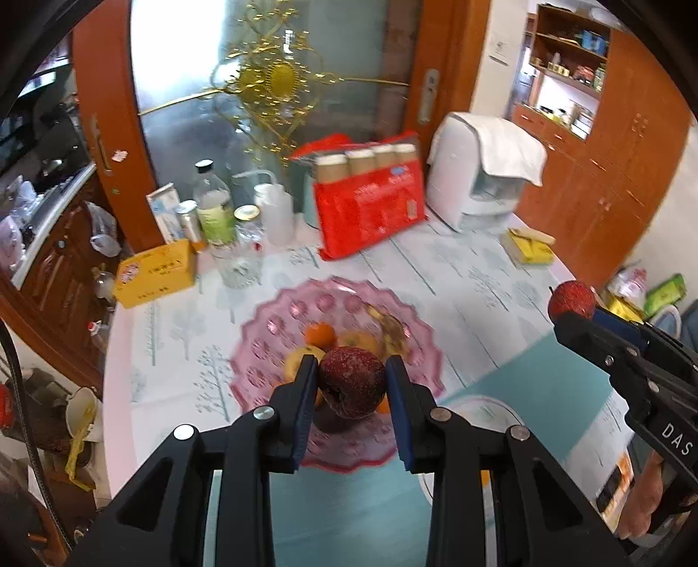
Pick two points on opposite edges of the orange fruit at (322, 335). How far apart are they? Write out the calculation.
Actual span ≈ 4.5 cm
Opposite edges: (305, 329), (335, 340)
Span in pixels = sqrt((335 - 305)^2 + (340 - 329)^2) = 32 px
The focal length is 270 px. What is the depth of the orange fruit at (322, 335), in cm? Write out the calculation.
Depth = focal length * actual span / span in pixels = 270 * 4.5 / 32 = 38.0 cm
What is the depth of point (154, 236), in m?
0.51
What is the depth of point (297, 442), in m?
0.07
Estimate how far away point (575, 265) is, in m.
1.46
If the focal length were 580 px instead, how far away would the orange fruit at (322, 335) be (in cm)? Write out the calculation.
Depth = focal length * actual span / span in pixels = 580 * 4.5 / 32 = 81.6 cm
